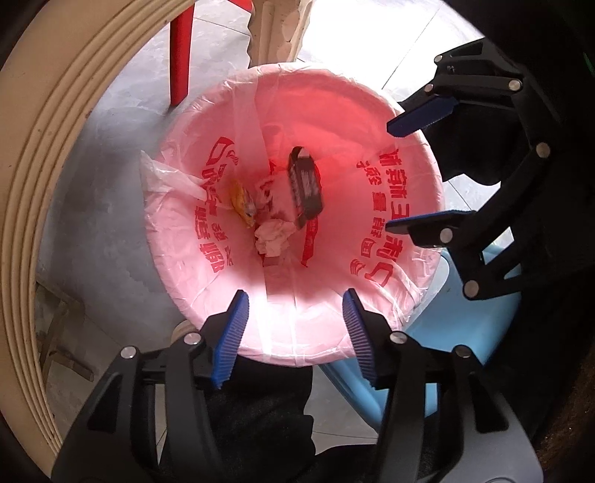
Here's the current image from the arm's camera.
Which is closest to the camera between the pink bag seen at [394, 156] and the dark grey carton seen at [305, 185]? The pink bag
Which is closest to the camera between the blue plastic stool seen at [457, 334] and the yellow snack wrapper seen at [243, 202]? The blue plastic stool
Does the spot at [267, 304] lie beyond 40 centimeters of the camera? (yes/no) No
